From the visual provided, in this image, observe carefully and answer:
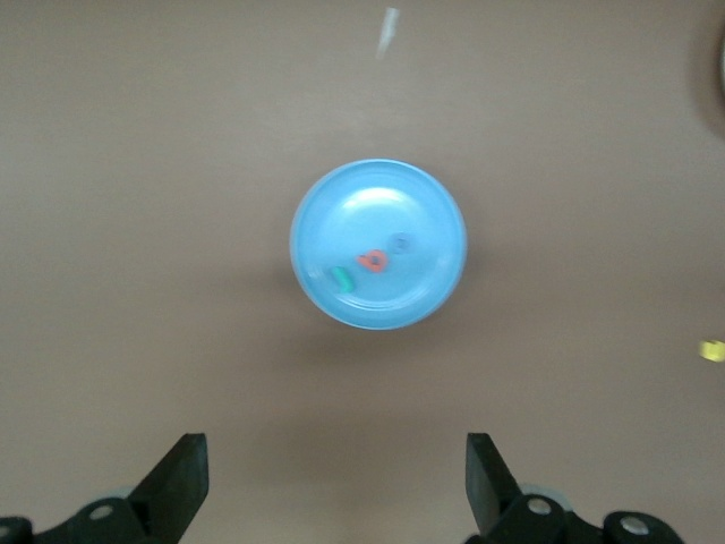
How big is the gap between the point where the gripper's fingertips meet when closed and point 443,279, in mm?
375

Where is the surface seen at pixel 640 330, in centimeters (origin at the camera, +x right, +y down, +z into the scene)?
(34.9, 6.8, 55.3)

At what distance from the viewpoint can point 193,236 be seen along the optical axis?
0.521 metres

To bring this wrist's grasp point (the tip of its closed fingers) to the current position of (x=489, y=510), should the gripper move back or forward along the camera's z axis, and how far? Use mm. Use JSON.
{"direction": "back", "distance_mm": 43}

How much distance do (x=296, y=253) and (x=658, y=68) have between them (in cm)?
46.0

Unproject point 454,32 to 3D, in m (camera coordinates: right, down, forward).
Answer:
(0.098, -0.269, 0.480)

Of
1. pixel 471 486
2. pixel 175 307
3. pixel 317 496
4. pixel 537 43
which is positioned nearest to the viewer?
pixel 471 486

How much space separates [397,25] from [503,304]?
345mm

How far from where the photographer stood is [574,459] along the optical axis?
0.587 meters

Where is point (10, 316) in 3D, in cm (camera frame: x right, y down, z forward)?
(-43.9, 4.9, 53.7)

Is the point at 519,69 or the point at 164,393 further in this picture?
the point at 164,393

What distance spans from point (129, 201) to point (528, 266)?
0.483 m

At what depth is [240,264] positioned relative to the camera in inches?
20.82

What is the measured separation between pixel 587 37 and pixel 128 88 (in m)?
0.515

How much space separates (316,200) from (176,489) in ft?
1.326

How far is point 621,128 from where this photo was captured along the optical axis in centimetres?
50.4

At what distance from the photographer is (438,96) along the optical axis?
494mm

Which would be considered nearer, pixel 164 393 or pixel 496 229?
pixel 496 229

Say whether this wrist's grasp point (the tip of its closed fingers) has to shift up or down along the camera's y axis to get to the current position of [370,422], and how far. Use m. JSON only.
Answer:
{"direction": "down", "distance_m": 0.127}

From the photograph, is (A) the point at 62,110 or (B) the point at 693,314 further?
(B) the point at 693,314

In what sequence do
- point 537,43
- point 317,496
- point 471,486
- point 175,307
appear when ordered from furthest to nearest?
1. point 317,496
2. point 175,307
3. point 537,43
4. point 471,486

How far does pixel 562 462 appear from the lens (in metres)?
0.587

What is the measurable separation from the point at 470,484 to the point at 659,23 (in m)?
0.565

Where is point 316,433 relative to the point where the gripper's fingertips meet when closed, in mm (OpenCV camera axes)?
(-54, 143, 409)

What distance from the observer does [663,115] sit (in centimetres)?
50.1

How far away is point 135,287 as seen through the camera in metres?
0.532

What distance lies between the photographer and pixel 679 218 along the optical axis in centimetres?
52.6
